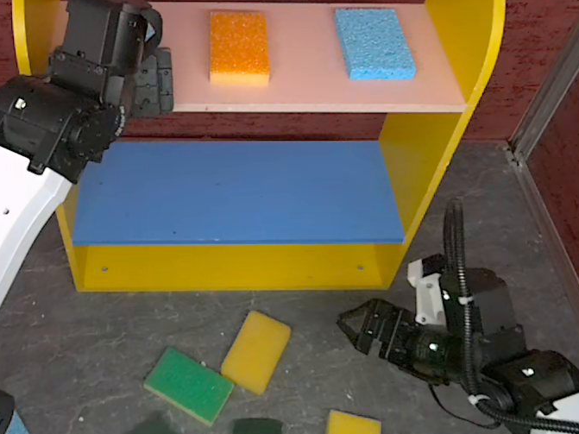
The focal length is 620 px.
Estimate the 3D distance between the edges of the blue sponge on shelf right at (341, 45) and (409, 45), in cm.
8.3
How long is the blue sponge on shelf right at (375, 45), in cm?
12.1
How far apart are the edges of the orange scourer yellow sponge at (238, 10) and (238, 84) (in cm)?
11.7
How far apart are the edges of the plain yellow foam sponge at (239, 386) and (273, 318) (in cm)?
11.7
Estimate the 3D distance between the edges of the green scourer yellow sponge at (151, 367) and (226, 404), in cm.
12.3
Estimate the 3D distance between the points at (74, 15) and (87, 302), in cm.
60.5
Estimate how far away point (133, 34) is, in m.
0.518
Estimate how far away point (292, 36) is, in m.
0.782
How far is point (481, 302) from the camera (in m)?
0.618
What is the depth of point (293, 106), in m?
0.715
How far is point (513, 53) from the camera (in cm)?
110.6
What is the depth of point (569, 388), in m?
0.563
